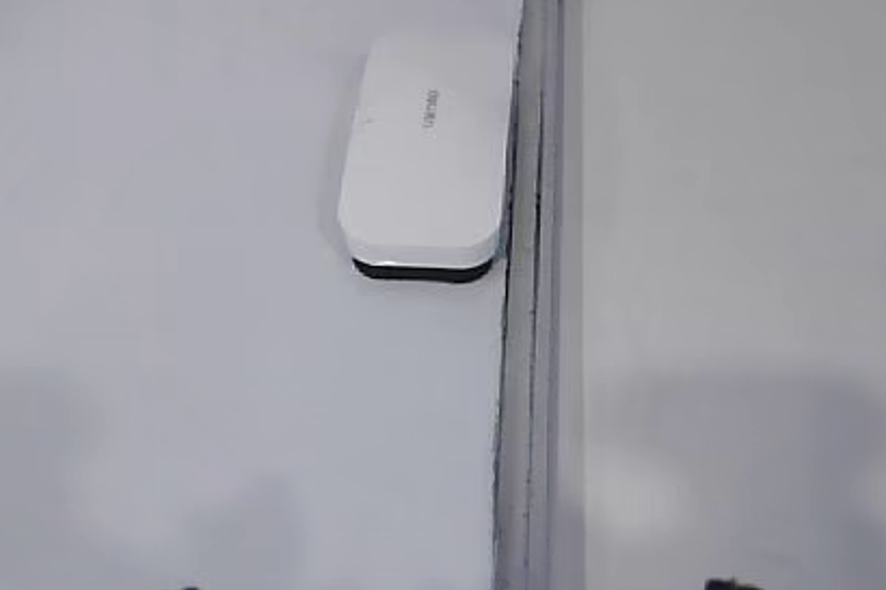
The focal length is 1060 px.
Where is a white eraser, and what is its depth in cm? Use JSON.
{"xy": [422, 199], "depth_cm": 41.1}
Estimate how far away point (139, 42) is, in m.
0.49
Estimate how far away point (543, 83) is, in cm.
47.5
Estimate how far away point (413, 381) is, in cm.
37.9
